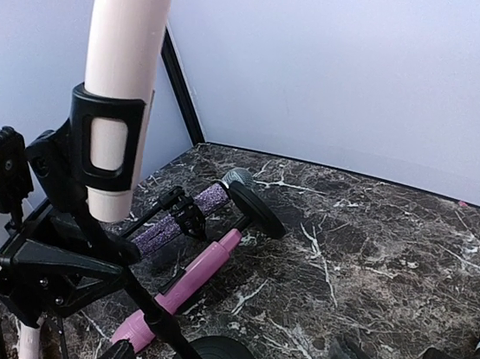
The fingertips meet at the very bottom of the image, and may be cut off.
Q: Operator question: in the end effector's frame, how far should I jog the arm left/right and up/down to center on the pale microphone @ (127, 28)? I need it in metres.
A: Left by 0.040 metres, then up by 0.107 metres.
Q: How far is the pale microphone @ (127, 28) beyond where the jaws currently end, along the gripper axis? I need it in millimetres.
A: 51 millimetres.
